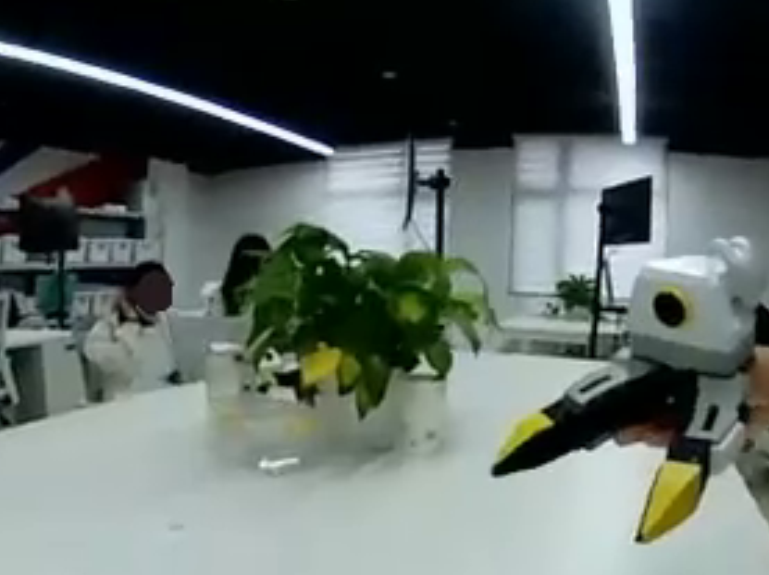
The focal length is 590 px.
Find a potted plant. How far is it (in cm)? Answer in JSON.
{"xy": [362, 318], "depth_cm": 79.5}
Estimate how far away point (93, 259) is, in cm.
531.1
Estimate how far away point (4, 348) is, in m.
2.351
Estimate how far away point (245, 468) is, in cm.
76.8
